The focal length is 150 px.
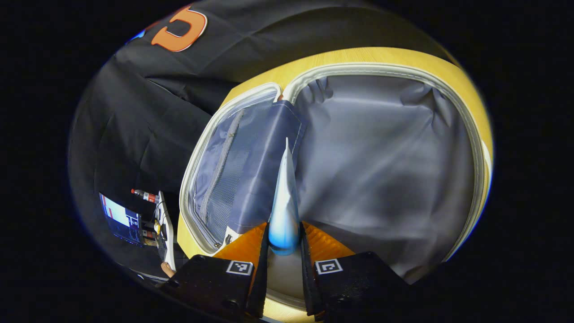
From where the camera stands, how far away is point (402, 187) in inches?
4.25

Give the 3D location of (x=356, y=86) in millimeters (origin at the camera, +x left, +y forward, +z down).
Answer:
(-94, 148, -117)

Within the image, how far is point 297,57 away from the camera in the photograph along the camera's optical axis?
1.001 ft

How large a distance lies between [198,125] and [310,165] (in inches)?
29.93

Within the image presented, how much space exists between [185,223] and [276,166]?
197 millimetres

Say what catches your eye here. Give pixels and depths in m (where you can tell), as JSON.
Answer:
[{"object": "mesh pocket", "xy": [219, 180]}, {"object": "small red-capped bottle", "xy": [145, 195]}, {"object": "slim white-and-blue tube", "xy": [285, 202], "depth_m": 0.102}, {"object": "suitcase", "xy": [381, 68]}, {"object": "monitor", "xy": [121, 220]}]

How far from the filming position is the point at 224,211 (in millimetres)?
169

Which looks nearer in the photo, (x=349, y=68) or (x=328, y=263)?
(x=328, y=263)

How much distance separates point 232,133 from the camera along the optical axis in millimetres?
228

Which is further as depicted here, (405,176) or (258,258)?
(405,176)

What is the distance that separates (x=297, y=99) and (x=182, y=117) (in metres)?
0.743

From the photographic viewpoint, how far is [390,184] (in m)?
0.117

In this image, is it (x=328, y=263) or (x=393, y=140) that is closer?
(x=328, y=263)

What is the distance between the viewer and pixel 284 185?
10.7 cm

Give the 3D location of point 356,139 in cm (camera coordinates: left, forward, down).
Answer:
(-8.4, 15.2, -3.4)

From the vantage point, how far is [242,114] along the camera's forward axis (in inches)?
9.18

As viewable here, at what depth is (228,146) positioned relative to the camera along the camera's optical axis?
220mm

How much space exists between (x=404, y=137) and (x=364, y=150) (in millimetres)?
56
